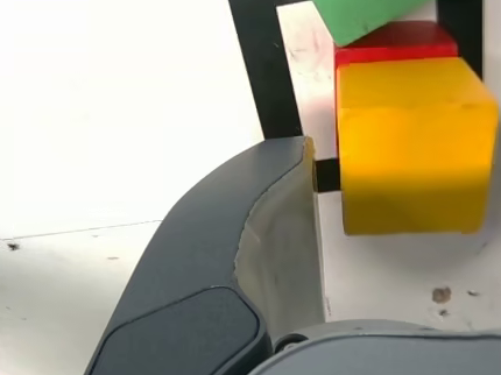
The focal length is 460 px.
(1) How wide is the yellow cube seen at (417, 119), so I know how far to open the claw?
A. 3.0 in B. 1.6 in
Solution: B.
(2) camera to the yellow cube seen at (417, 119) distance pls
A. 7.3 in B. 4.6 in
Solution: B.
